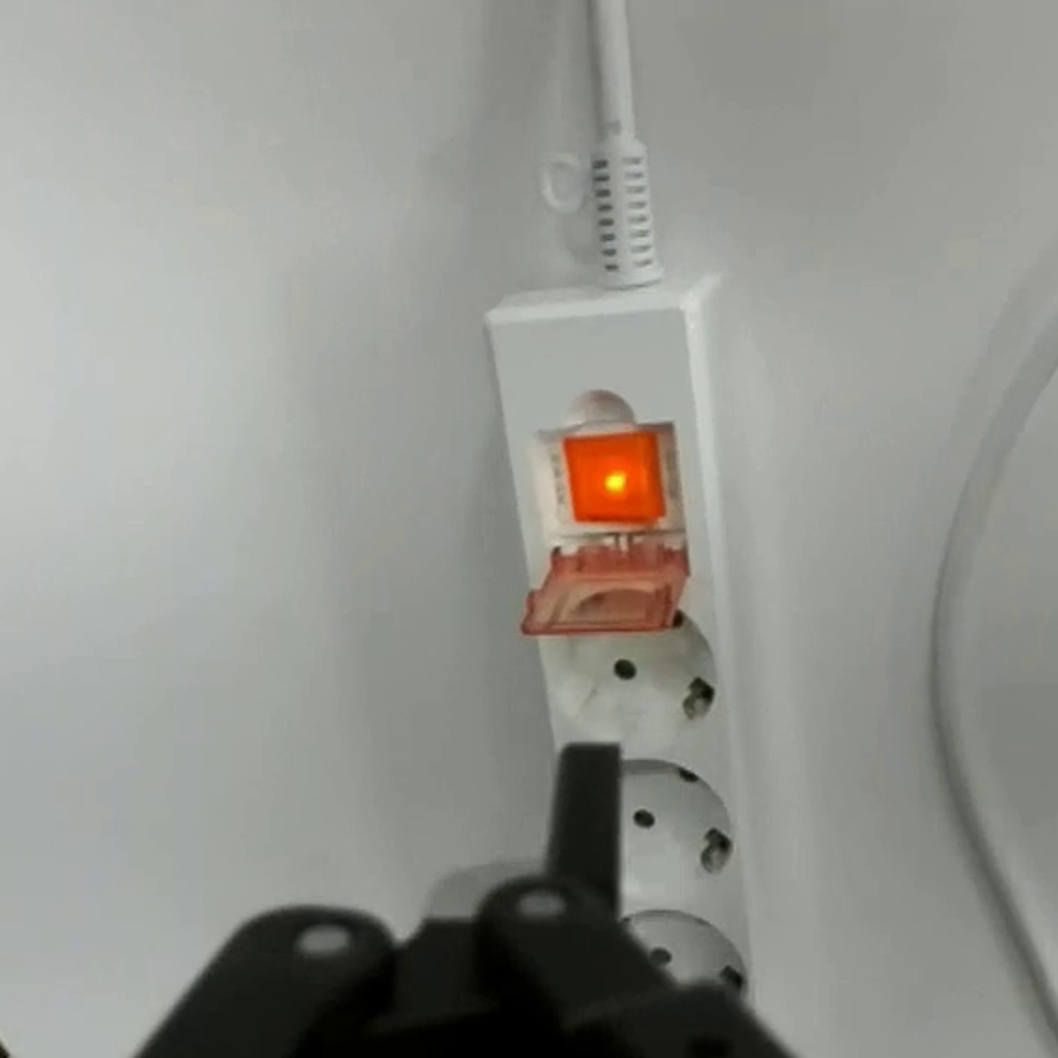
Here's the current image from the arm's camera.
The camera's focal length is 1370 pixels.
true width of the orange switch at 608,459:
2.1 cm.
